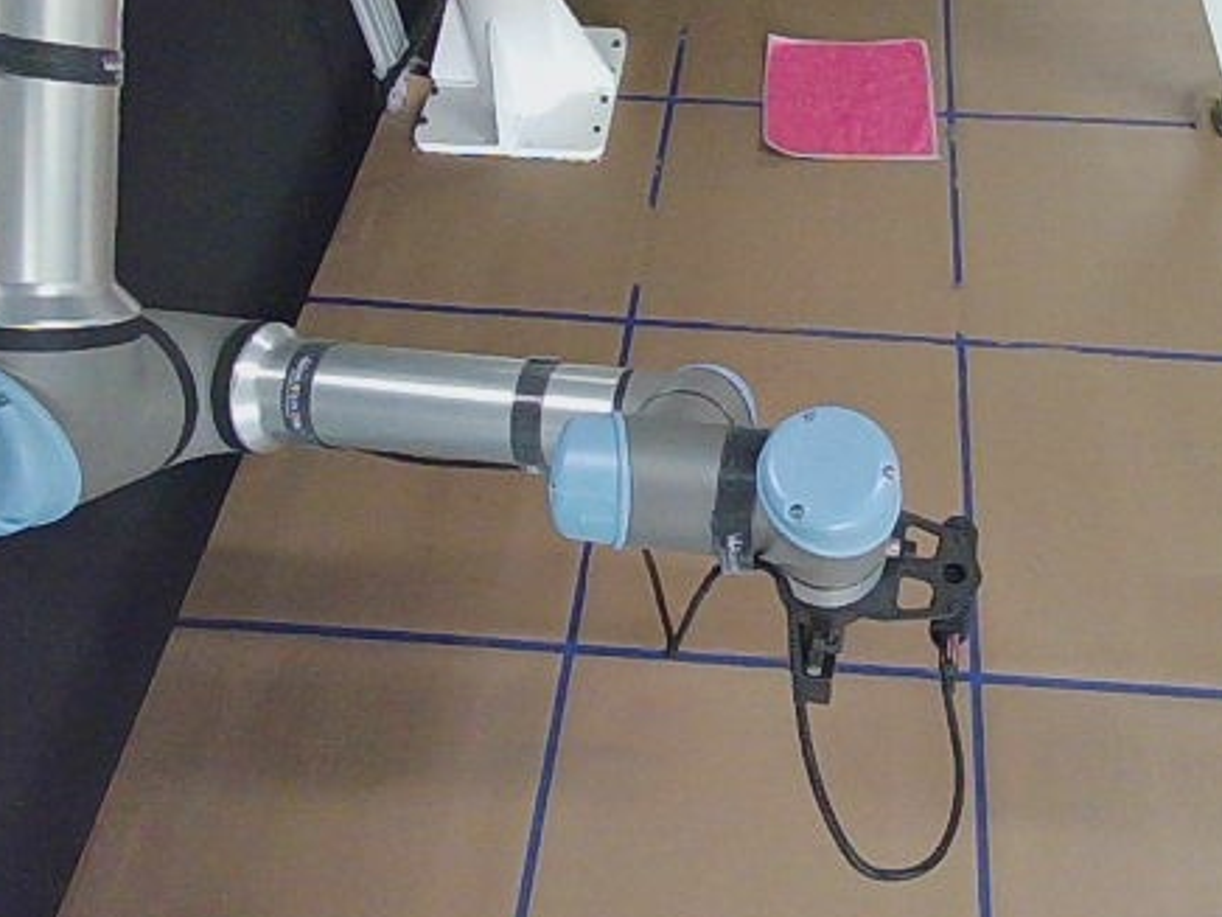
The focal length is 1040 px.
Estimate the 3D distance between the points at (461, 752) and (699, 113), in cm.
88.8
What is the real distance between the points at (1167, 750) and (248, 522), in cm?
95.2
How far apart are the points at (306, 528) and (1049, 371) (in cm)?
84.3
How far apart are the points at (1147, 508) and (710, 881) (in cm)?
58.3
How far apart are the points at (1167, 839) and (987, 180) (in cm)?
81.7
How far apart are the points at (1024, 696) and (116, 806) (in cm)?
84.2
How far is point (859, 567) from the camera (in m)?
0.59
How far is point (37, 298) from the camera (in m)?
0.58
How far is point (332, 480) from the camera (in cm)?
112.7
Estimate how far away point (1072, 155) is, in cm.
141.3
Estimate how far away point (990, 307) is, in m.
1.26
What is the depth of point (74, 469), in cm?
59.2
